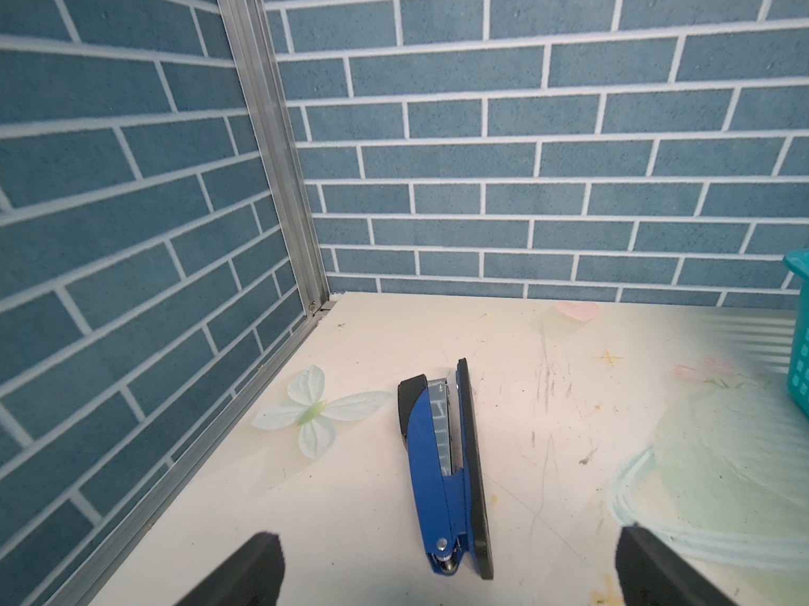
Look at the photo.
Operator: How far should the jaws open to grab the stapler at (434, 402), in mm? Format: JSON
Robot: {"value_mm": 46}
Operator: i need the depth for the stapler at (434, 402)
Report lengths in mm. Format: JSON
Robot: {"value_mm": 278}
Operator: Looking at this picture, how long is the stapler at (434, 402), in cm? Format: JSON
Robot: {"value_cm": 13.2}
